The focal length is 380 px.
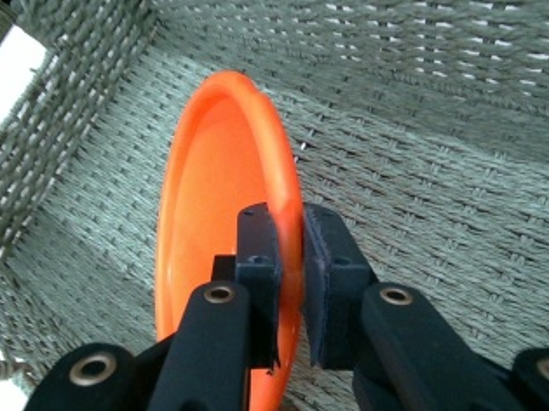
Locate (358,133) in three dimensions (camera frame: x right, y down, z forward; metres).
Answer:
(0.050, -0.044, 0.235)

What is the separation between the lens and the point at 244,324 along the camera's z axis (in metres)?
0.063

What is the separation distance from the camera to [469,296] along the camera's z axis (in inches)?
7.52

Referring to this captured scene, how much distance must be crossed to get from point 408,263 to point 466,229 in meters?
0.033

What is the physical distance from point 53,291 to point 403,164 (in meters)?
0.263

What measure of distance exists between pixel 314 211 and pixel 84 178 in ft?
0.855

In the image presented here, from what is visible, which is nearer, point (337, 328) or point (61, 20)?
point (337, 328)

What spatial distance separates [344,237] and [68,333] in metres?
0.248

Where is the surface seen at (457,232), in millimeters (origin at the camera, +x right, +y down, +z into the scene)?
(93, 14, 201)

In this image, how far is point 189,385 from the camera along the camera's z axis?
50 mm

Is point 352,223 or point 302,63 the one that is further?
point 302,63

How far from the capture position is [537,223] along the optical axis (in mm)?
191

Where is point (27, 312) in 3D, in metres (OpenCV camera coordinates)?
(-0.172, 0.074, 0.249)

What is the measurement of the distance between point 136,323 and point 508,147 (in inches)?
9.53

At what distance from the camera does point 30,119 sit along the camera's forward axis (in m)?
0.268

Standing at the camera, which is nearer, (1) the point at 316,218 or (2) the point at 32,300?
(1) the point at 316,218

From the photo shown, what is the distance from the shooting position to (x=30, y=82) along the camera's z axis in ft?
0.852

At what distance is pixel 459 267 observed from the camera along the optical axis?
0.644 feet

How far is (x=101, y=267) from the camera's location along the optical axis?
0.268 metres

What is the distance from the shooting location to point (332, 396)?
0.643ft

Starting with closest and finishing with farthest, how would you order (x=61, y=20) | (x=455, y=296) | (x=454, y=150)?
(x=455, y=296) → (x=454, y=150) → (x=61, y=20)

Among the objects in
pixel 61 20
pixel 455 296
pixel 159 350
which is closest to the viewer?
pixel 159 350

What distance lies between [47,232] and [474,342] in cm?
30.3
